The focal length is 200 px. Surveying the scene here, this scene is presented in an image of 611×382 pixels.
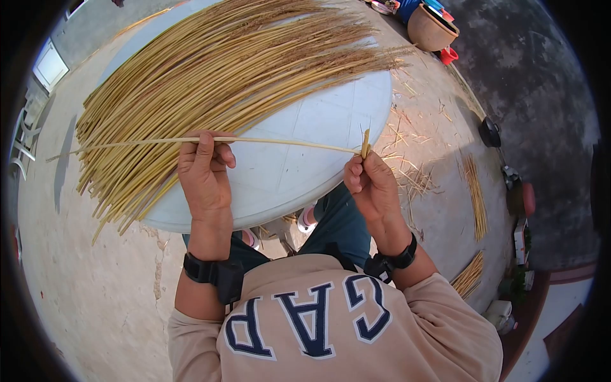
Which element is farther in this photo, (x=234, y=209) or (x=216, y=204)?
(x=234, y=209)

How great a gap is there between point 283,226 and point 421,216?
0.91m

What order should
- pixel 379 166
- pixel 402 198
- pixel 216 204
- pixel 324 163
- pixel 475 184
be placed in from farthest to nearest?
pixel 475 184 → pixel 402 198 → pixel 324 163 → pixel 379 166 → pixel 216 204

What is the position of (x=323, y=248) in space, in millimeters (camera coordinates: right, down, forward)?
(40, 148, 471)

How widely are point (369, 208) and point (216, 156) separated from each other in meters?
0.24

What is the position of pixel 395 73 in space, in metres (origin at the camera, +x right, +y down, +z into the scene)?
(0.834, -1.075, 1.464)

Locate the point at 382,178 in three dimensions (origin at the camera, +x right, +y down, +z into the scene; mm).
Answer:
(106, -15, 261)

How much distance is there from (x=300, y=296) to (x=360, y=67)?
0.47 meters

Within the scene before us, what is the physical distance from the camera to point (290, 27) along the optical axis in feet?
1.19

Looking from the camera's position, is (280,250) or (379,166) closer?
(379,166)

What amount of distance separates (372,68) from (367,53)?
4.9 cm

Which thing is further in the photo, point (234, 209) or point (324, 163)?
point (324, 163)

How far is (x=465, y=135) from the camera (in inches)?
60.40

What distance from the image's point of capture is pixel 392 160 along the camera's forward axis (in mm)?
1199

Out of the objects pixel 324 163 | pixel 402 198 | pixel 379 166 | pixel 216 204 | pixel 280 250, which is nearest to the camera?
pixel 216 204

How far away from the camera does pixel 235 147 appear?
297 millimetres

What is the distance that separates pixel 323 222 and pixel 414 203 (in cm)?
92.8

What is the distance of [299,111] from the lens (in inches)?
13.35

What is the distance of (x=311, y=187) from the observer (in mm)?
313

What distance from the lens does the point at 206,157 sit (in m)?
0.21

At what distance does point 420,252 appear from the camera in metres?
0.30

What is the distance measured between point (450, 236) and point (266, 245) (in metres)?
1.31

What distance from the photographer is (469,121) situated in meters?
1.66
